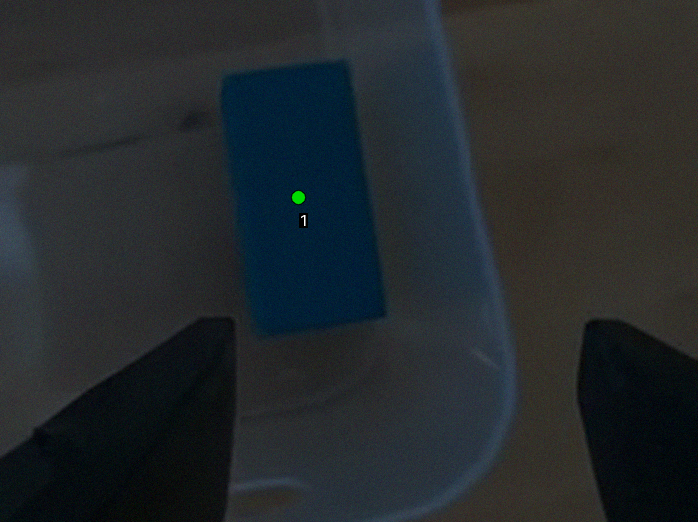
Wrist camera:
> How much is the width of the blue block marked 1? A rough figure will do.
3cm
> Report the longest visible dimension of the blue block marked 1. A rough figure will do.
6cm
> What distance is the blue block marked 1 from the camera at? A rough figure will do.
22cm
